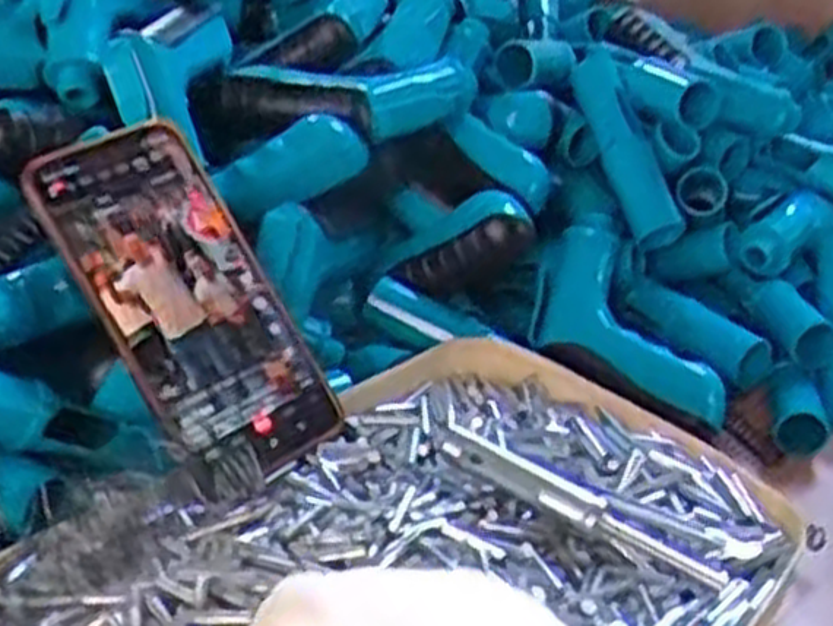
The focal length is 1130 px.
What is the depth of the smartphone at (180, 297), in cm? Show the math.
Opposite edges: (89, 140), (282, 465)
Physical span across the view ≈ 16.8 cm
Span in the image = √((282 − 89)² + (465 − 140)²) = 378 px
Distance from the camera = focal length × physical span / span in the image = 1130 × 16.8 / 378 = 50.2 cm
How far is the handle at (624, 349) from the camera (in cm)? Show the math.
Opposite edges: (540, 315), (726, 403)
Physical span across the view ≈ 11.4 cm
Span in the image = √((726 − 540)² + (403 − 315)²) = 206 px
Distance from the camera = focal length × physical span / span in the image = 1130 × 11.4 / 206 = 62.5 cm
